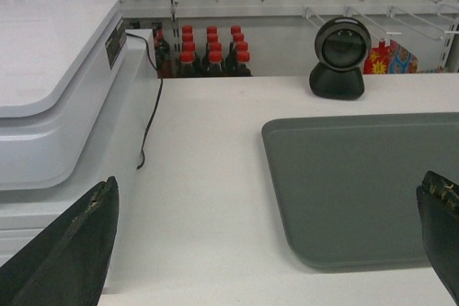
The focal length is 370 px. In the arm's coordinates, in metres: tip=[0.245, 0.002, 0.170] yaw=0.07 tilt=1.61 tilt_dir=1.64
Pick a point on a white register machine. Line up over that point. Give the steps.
White register machine: at (43, 94)
Going straight down, the gripper lands: below the image
Error right in the image: about -0.141 m
Error up in the image: about 0.157 m
Image right, in the arm's axes = (cos(yaw), sin(yaw)) = (cos(0.07), sin(0.07)) = (0.998, 0.070)
Image up, in the arm's axes = (-sin(yaw), cos(yaw)) = (-0.070, 0.998)
Move = error right * image right + error up * image up = -0.141 * (0.998, 0.070) + 0.157 * (-0.070, 0.998) = (-0.152, 0.147) m
New position = tip + move = (0.245, 0.002) + (-0.152, 0.147) = (0.093, 0.149) m
Length of the move = sqrt((-0.152)^2 + 0.147^2) = 0.211 m
Lined up to begin with (within 0.02 m)? 0.211 >= 0.02, so no
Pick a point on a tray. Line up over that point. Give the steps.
Tray: at (348, 173)
Going straight down, the gripper lands: below the image
Error right in the image: about 0.140 m
Error up in the image: about 0.295 m
Image right, in the arm's axes = (cos(yaw), sin(yaw)) = (cos(0.07), sin(0.07)) = (0.998, 0.070)
Image up, in the arm's axes = (-sin(yaw), cos(yaw)) = (-0.070, 0.998)
Move = error right * image right + error up * image up = 0.140 * (0.998, 0.070) + 0.295 * (-0.070, 0.998) = (0.119, 0.304) m
New position = tip + move = (0.245, 0.002) + (0.119, 0.304) = (0.364, 0.306) m
Length of the move = sqrt(0.119^2 + 0.304^2) = 0.326 m
Lined up to begin with (within 0.02 m)? 0.326 >= 0.02, so no
